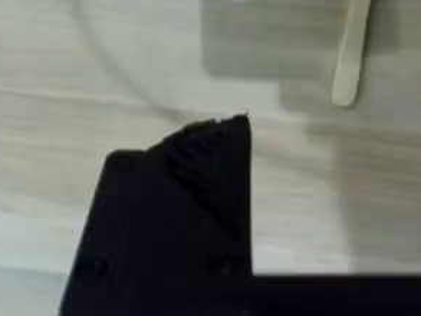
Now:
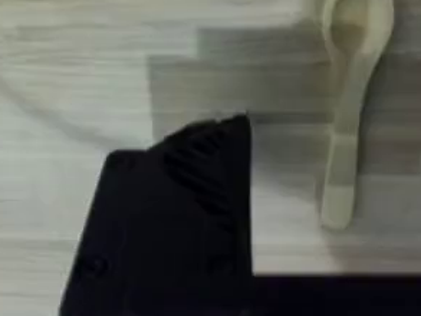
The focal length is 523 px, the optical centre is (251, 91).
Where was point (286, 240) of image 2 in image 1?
[303, 117]
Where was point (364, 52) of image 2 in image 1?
out of view
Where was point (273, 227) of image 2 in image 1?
[295, 105]
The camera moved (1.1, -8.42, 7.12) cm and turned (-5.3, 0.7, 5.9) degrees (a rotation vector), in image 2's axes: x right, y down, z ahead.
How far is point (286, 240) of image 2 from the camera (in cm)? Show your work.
In image 1: (303, 117)
Lens distortion: small
Without the rotation = (303, 117) rotated by (5.3, -0.7, -5.9) degrees = (296, 64)
Disparity in y = 64 − 240 = -176 px
Pixels from centre = 64 − 91 = -27 px
Depth = (focal length × move down − pixels from centre × move ahead) ÷ disparity = (523 × (-8.42) − (-27) × 7.12) ÷ (-176) = (-4403.66 − (-192.24)) ÷ (-176) = -4211.42 ÷ (-176) = 23.9 cm
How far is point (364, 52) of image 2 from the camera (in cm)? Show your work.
In image 1: out of view, so can't triangulate
Depth ≈ 19.3 cm
